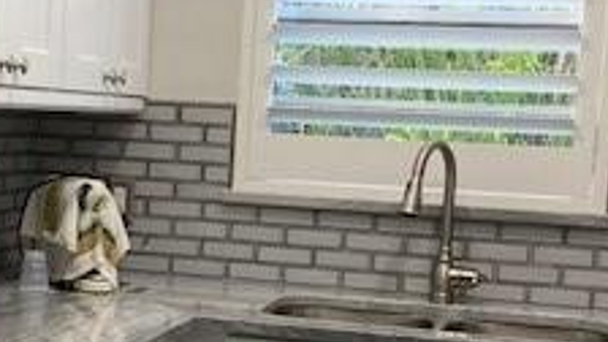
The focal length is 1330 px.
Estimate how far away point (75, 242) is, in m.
3.227
